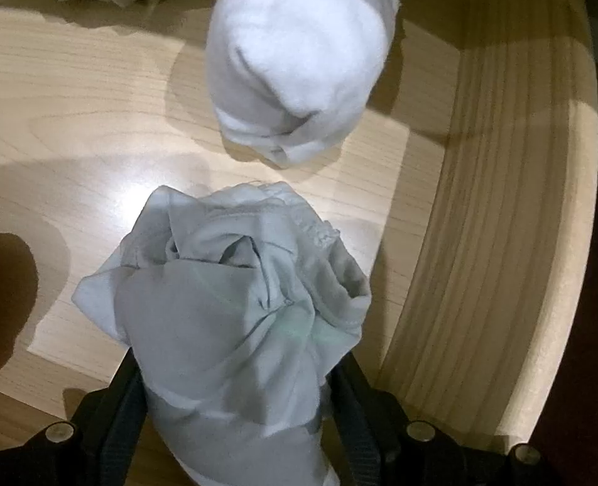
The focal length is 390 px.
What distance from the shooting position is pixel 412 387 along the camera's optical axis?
0.14 metres

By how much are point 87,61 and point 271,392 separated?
135 millimetres

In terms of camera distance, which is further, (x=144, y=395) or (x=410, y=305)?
(x=410, y=305)

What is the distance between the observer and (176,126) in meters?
0.13

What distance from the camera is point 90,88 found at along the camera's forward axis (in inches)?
4.86

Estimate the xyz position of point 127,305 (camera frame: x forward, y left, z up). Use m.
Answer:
(0.091, 0.044, -0.016)

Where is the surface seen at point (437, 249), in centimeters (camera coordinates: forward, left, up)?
(14.9, -5.6, -0.2)

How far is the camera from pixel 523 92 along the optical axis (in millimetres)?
121

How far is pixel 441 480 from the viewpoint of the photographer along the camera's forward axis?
6.2 cm

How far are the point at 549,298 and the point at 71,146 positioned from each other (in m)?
0.17

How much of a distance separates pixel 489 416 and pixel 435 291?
56mm

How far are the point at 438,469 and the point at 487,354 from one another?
0.177ft

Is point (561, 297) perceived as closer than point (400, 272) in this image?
Yes

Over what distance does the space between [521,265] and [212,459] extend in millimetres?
106

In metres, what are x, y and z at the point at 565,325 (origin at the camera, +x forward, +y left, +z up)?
(0.091, -0.078, -0.022)

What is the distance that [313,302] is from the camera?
98 mm

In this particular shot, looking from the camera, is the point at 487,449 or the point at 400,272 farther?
the point at 400,272

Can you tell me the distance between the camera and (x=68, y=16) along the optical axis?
12.0 cm

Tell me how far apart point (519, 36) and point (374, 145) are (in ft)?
0.27

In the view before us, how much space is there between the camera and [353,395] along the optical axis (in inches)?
3.57

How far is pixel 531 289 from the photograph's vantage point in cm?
10.0
